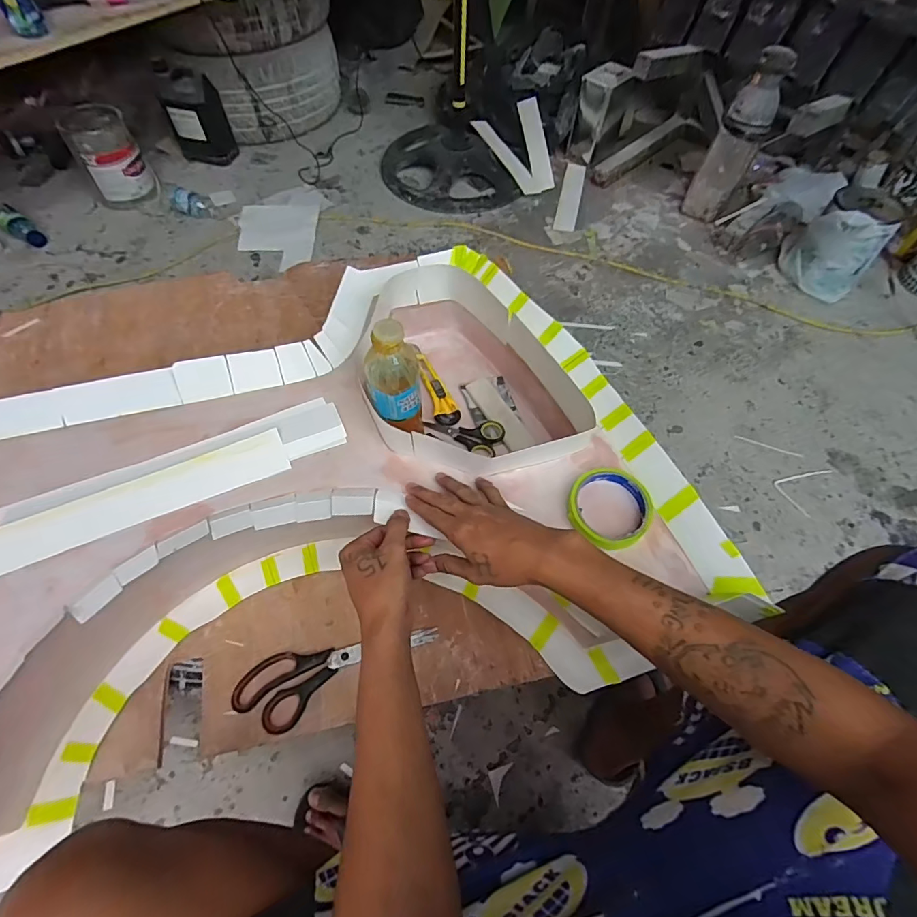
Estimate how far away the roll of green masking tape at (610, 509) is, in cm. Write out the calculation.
Opposite edges: (567, 509), (653, 509)
Real size ≈ 9.4 cm
Size in the image = 653 − 567 = 86 px
Focal length ≈ 470 px
Depth = focal length × real size / size in the image = 470 × 9.4 / 86 = 51.4 cm
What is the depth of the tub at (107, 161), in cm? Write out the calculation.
Opposite edges: (80, 104), (135, 203)
Real size ≈ 32.8 cm
Size in the image = √((135 − 80)² + (203 − 104)²) = 113 px
Depth = focal length × real size / size in the image = 470 × 32.8 / 113 = 136.4 cm
